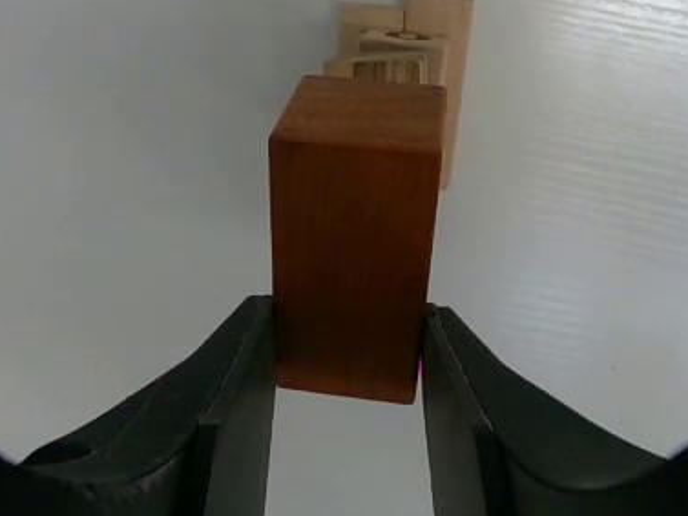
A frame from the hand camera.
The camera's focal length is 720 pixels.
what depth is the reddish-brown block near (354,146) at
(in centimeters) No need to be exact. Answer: It's 12cm away.
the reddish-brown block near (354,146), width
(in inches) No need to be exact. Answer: 1in, roughly.
